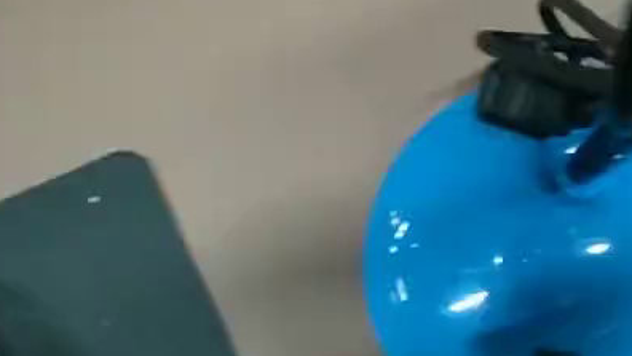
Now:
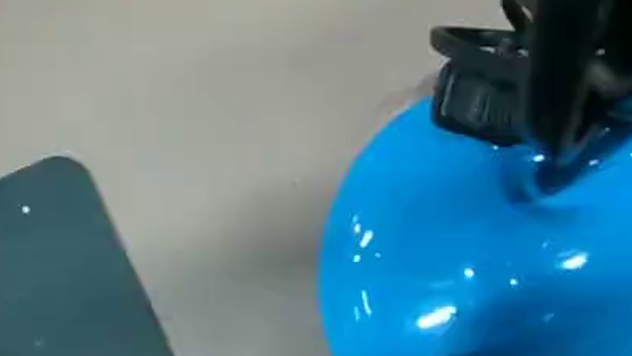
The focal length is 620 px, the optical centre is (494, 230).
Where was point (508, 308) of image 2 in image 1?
[538, 292]
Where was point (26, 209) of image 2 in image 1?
[94, 200]
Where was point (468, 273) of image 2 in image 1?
[498, 260]
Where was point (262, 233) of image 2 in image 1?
[310, 223]
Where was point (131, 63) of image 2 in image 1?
[189, 65]
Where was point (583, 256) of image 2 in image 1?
[607, 243]
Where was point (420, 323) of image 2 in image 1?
[456, 306]
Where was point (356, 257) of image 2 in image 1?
[393, 248]
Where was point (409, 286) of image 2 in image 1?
[447, 271]
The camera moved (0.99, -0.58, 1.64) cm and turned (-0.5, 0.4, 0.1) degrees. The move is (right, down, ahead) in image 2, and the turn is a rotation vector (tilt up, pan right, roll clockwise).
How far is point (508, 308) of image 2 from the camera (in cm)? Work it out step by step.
Match in image 1: (538, 292)
Lens distortion: small
With the camera's turn undone = (538, 292) rotated by (0.5, -0.4, -0.1) degrees = (534, 286)
Parallax in x = 534 - 508 = 26 px
Pixels from centre = 534 - 494 = 40 px
Depth = (focal length * move right - pixels from centre * move ahead) / parallax = (620 * 0.99 - 40 * 1.64) / 26 = (613.8 - 65.6) / 26 = 548.2 / 26 = 21.1 cm
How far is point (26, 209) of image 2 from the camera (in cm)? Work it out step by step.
Match in image 1: (94, 200)
Lens distortion: too large to triangulate
Depth by eye ~ 20.5 cm
